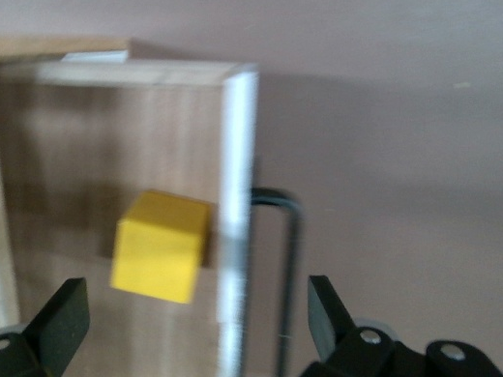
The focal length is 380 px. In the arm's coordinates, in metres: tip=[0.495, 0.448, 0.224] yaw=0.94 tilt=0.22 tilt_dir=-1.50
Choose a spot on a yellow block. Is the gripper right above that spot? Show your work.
Yellow block: pixel (163, 227)
Where the gripper would land: (222, 217)
Gap right in the picture ≈ -0.028 m
Gap up in the picture ≈ 0.004 m
Picture right, in the arm's axes = (cos(yaw), sin(yaw)) = (cos(0.94), sin(0.94)) = (0.590, 0.808)
Picture up, in the arm's axes = (-sin(yaw), cos(yaw)) = (-0.808, 0.590)
Move = gap right × picture right + gap up × picture up = -0.028 × (0.590, 0.808) + 0.004 × (-0.808, 0.590) = (-0.020, -0.020) m
Goal = tip + move = (0.495, 0.448) + (-0.020, -0.020) = (0.475, 0.428) m
Distance to move = √((-0.020)² + (-0.020)²) = 0.028 m
Lined up (within 0.02 m)? 0.028 ≥ 0.02, so no
